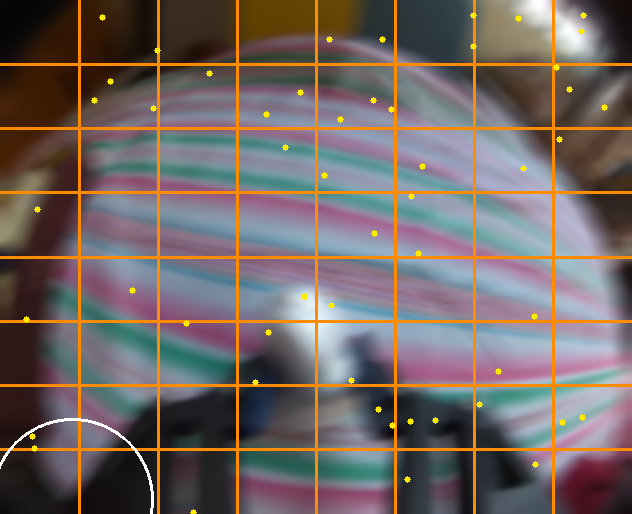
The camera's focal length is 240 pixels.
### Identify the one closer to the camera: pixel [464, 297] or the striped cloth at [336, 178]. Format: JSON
{"value": "pixel [464, 297]"}

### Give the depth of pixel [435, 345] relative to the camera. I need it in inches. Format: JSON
{"value_in": 5.2}

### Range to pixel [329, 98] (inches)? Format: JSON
{"value_in": 8.7}

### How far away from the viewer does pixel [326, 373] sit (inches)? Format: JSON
{"value_in": 3.6}

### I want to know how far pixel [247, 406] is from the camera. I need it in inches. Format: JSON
{"value_in": 2.8}

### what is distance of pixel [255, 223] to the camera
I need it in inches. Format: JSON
{"value_in": 6.1}

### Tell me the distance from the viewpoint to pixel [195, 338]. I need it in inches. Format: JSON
{"value_in": 4.8}

